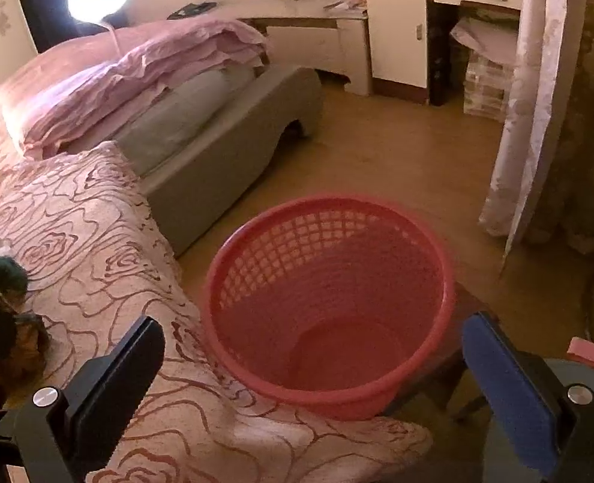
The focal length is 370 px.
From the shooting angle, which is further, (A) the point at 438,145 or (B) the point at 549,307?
(A) the point at 438,145

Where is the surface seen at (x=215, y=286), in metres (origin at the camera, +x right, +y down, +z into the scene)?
(-0.071, 0.040, 0.315)

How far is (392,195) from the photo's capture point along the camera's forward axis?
1166 millimetres

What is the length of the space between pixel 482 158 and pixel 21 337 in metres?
1.39

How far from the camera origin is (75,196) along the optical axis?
36.8 centimetres

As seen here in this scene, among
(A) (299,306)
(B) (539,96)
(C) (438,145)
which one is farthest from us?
(C) (438,145)

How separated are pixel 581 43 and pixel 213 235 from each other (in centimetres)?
112.0

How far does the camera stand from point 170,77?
100.4 centimetres

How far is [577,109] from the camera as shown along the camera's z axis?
55.3cm

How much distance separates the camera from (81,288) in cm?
26.8

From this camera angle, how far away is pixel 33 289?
275mm

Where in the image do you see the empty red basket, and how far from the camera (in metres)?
[335,399], 0.224 metres

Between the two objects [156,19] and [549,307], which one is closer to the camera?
[549,307]

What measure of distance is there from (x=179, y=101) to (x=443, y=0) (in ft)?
3.46

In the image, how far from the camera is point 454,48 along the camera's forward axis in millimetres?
1399

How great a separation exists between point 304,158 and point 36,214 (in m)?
1.11

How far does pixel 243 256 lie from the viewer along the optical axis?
350mm

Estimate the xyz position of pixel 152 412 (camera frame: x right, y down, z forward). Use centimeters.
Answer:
(-8.6, 10.2, 19.1)
